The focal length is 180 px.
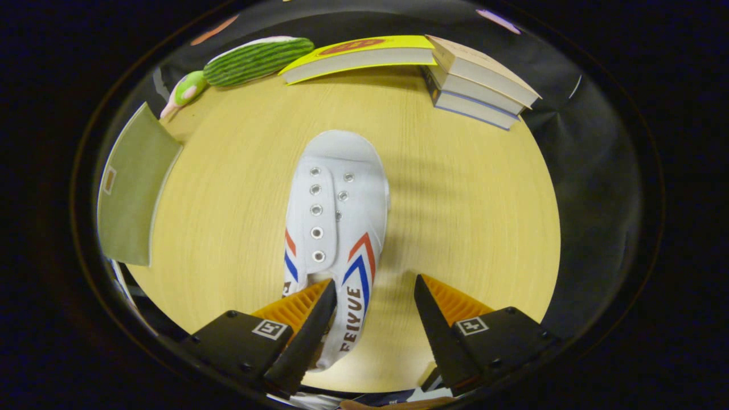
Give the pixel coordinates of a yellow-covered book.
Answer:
(359, 57)

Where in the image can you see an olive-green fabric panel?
(134, 193)

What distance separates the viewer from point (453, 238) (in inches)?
7.17

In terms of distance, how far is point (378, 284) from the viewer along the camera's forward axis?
16.1 centimetres

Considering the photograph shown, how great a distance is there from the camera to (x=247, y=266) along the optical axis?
152 millimetres

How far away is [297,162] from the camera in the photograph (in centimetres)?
20.0

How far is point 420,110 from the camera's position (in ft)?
0.79

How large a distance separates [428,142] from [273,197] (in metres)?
0.21

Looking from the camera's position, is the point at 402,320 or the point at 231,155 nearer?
the point at 402,320

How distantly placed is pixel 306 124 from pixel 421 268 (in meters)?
0.25

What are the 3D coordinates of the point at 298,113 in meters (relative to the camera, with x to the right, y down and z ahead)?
(-0.108, -0.162, 0.228)

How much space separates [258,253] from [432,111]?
32.7cm

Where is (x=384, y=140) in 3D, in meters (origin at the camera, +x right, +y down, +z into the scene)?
(0.019, -0.094, 0.215)

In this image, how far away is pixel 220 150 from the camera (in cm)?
19.7

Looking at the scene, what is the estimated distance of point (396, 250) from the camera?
0.17 meters

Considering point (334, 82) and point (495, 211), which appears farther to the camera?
point (334, 82)

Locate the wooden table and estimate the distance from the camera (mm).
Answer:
(467, 228), 187 mm

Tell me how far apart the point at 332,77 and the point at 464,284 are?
446mm

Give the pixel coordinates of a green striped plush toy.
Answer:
(256, 58)

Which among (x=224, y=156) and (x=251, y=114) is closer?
(x=224, y=156)

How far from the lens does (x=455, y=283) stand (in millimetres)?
166
